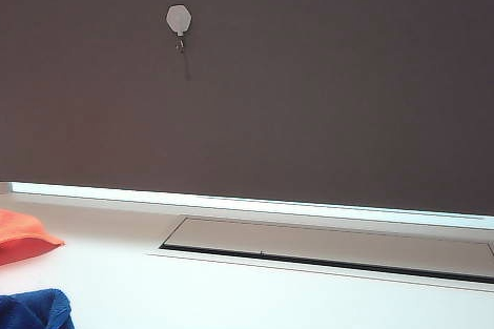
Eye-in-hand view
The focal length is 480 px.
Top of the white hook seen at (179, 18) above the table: 26.1 centimeters.
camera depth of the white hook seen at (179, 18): 57.7 centimeters.
